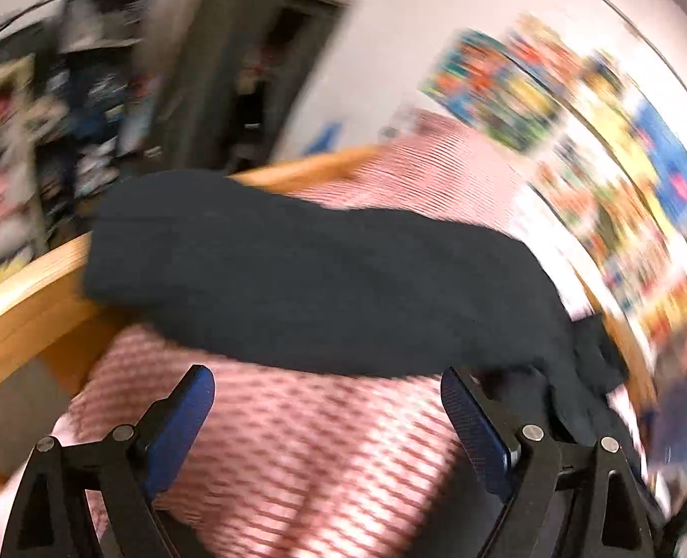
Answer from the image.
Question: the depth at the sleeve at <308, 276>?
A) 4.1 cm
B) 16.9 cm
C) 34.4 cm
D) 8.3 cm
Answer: B) 16.9 cm

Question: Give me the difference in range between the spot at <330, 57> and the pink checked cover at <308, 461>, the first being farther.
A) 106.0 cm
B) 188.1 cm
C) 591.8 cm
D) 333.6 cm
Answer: A) 106.0 cm

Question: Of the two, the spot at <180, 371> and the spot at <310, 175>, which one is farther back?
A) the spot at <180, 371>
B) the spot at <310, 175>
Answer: B) the spot at <310, 175>

